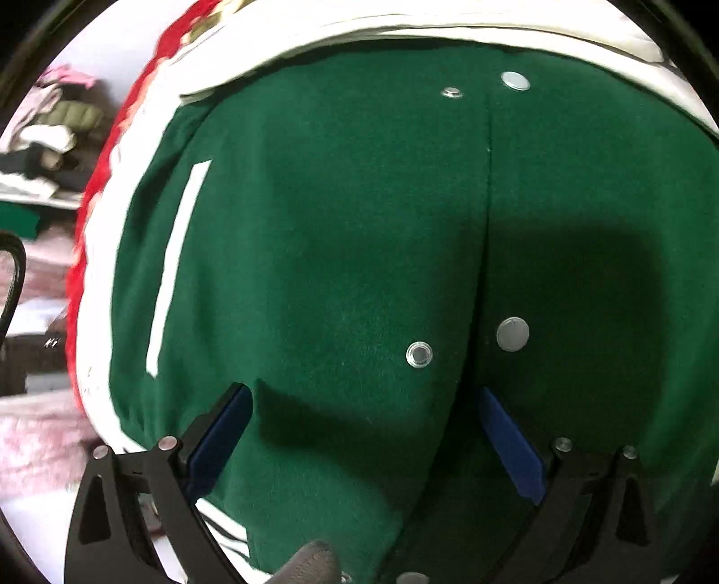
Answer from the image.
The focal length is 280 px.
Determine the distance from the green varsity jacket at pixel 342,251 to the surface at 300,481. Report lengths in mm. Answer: Straight-line distance, the green varsity jacket at pixel 342,251 to the surface at 300,481: 110 millimeters.
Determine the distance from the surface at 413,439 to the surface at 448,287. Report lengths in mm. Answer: Straight-line distance, the surface at 413,439 to the surface at 448,287: 62 millimeters.
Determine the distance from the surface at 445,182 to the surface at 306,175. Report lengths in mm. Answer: Straight-line distance, the surface at 445,182 to the surface at 306,175: 67 millimeters.
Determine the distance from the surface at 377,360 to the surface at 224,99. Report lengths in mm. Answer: Straight-line distance, the surface at 377,360 to the surface at 224,99: 251 millimeters.
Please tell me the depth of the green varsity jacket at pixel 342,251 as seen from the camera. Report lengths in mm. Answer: Along the camera's viewing axis, the green varsity jacket at pixel 342,251 is 114 millimeters out.
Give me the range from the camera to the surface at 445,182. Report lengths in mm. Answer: The surface at 445,182 sits 105 millimeters from the camera.
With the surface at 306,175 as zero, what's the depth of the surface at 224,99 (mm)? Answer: The additional distance from the camera to the surface at 224,99, beyond the surface at 306,175, is 47 millimeters.
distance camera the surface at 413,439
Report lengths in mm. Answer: The surface at 413,439 lies at roughly 100 millimeters from the camera.
